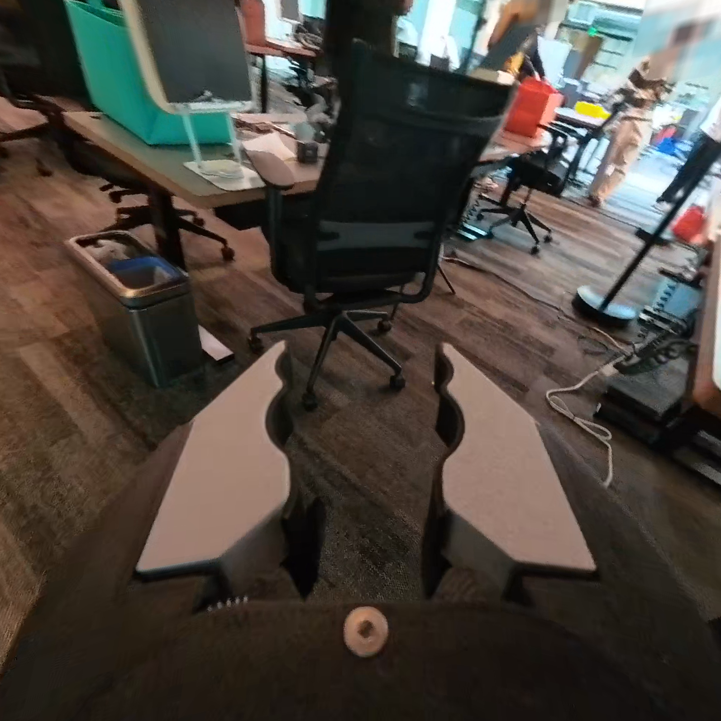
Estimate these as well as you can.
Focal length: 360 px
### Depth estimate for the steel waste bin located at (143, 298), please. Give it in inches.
About 44.2 inches.

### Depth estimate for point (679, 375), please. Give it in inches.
About 78.9 inches.

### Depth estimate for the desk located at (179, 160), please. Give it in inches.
About 44.6 inches.

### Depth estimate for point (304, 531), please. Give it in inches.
About 40.6 inches.

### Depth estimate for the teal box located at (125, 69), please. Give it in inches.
About 42.3 inches.

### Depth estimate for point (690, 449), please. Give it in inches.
About 61.1 inches.

